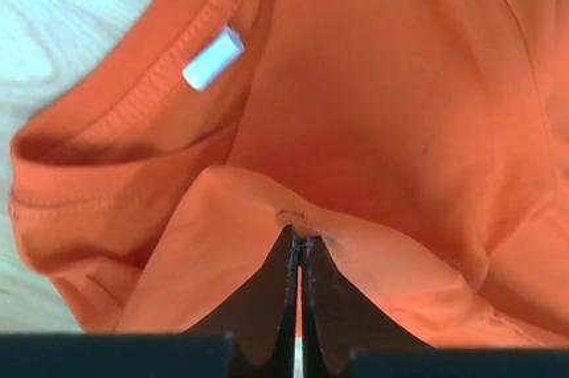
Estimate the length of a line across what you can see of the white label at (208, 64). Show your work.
Real span: about 2.7 cm
Edge pixels: (189, 84), (238, 35)
Apparent span = sqrt((238 - 189)^2 + (84 - 35)^2) = 69 px
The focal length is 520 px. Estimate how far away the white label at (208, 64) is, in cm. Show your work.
Depth = focal length * real span / apparent span = 520 * 2.7 / 69 = 20.3 cm
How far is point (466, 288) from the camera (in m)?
0.270
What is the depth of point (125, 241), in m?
0.247
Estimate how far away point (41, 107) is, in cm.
21.4
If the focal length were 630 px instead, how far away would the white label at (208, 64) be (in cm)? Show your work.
Depth = focal length * real span / apparent span = 630 * 2.7 / 69 = 24.7 cm
